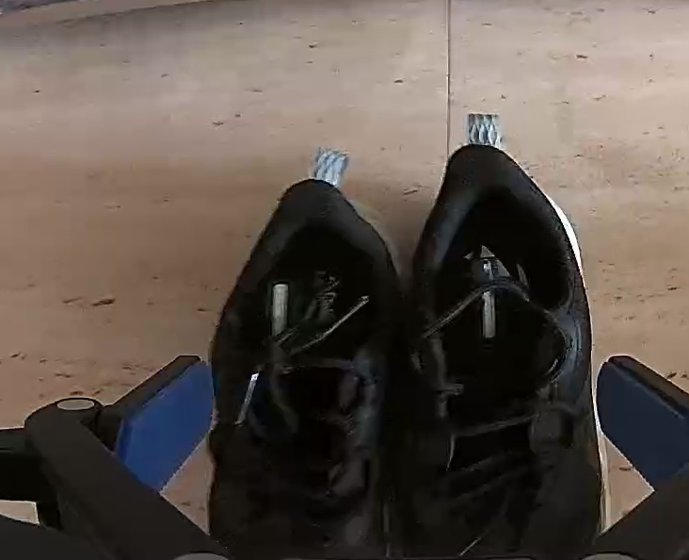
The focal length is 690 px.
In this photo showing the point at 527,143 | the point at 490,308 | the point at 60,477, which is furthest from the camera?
the point at 527,143

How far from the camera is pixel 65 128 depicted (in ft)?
1.582

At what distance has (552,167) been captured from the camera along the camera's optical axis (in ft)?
1.294

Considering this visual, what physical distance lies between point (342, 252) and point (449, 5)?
0.229m

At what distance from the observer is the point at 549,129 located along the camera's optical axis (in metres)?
0.401

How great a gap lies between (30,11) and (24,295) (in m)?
0.227

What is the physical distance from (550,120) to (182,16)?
0.280 meters

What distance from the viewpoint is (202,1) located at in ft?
1.569

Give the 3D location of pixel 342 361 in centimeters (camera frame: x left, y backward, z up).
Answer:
(0.1, -29.3, -3.4)

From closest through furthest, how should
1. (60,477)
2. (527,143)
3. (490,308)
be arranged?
(60,477) → (490,308) → (527,143)

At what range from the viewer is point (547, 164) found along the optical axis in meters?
0.396

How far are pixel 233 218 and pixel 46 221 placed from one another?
14.7 cm

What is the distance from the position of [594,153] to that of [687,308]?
0.108m

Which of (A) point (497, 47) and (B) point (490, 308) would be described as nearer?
(B) point (490, 308)

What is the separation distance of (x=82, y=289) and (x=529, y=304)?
0.296m

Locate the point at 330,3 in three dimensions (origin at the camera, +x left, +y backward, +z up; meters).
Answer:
(0.012, -0.460, 0.191)

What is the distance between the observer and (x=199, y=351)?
411mm

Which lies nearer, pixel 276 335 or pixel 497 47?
pixel 276 335

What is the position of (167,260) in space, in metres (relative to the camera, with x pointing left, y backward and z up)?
(0.112, -0.432, 0.010)

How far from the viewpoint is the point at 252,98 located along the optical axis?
0.452m

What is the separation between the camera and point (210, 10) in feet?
1.580

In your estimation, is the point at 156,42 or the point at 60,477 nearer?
the point at 60,477

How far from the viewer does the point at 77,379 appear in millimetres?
424
